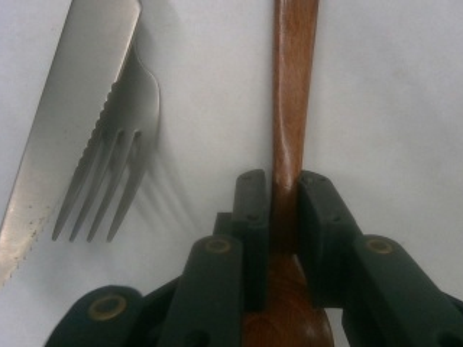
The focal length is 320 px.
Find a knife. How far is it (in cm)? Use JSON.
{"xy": [96, 39], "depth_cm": 9.5}
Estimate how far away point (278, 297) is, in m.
0.087
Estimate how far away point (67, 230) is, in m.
0.112
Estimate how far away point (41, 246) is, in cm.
11.2
